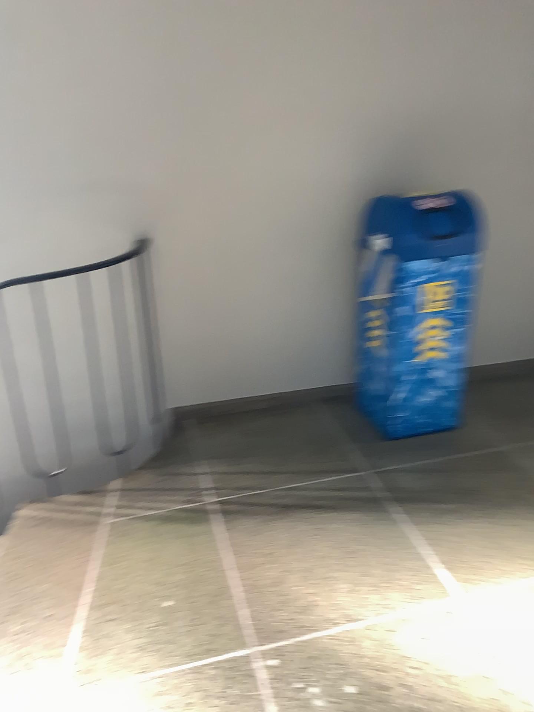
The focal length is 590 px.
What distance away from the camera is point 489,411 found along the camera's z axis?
9.71 ft

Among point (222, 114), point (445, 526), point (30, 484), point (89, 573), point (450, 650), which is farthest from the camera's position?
point (30, 484)

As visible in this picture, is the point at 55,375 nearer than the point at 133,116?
No

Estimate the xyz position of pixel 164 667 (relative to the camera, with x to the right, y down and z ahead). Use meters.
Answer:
(-0.29, 0.88, 1.67)

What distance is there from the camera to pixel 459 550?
2.06 metres

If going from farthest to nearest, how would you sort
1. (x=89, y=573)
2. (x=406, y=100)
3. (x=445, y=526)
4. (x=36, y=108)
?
(x=406, y=100) → (x=36, y=108) → (x=445, y=526) → (x=89, y=573)

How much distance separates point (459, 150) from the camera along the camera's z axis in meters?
2.82

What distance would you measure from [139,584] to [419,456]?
1.31 metres

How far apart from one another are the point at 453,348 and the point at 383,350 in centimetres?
31

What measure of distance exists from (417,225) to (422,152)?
59 centimetres

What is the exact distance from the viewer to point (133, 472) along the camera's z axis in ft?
8.52

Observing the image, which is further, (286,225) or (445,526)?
(286,225)

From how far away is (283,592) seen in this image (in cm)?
191

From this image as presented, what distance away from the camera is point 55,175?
2.44 metres

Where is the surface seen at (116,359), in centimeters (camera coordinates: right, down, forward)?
(-71, 2, 280)

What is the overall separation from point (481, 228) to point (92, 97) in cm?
190

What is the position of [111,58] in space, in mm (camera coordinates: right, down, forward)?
(-617, -1162, 2330)

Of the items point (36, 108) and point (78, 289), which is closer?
point (36, 108)

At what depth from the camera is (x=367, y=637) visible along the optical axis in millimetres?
1739

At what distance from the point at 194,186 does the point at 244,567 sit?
5.21 ft

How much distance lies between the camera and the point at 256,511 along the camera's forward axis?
229 centimetres

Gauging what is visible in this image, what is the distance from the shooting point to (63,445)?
2889 mm

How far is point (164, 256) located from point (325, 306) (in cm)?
83
